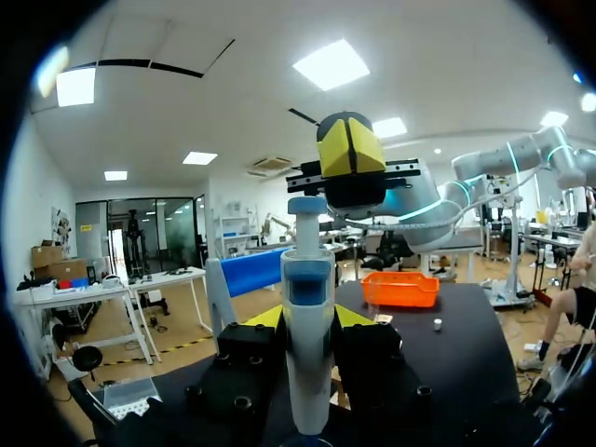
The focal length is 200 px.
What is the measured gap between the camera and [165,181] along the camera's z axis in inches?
162.74

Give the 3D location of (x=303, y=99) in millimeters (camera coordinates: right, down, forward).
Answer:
(-52, -1674, 2068)

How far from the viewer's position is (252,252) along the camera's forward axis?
3536 millimetres

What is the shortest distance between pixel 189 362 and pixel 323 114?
3356 mm

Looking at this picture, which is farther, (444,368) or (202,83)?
(202,83)

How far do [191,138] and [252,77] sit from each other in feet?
5.35

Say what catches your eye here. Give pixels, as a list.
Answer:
- pipette (307, 280)

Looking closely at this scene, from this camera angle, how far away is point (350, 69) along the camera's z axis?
1431 mm

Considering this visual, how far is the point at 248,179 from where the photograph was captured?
17.878 ft

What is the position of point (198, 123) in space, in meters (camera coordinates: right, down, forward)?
(-1.539, -1.556, 2.183)

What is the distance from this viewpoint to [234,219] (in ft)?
16.06

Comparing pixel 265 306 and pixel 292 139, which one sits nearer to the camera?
pixel 265 306

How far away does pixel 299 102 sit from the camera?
2154 mm

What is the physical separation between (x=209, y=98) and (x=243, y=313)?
2.76 m

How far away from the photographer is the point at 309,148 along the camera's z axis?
12.423ft

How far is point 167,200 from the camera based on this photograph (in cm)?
470.6

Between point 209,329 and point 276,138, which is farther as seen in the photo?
point 276,138

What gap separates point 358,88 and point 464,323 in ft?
8.11
